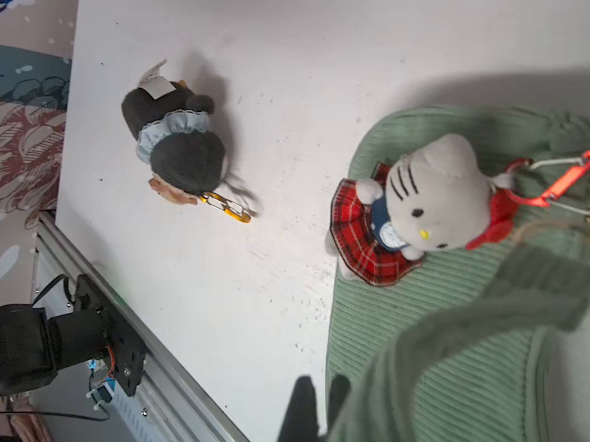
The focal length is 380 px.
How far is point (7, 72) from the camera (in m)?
0.620
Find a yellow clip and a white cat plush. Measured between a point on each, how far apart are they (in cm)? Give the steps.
Yellow clip: at (237, 214), depth ≈ 34.7 cm
White cat plush: at (436, 206), depth ≈ 17.2 cm
Difference in the image plane ≈ 13.0 cm
Depth difference = 34.7 - 17.2 = 17.5 cm
Distance = √(difference in the image plane² + depth difference²) = √(13.0² + 17.5²) = 21.8 cm
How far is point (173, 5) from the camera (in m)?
0.433
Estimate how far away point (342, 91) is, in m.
0.289
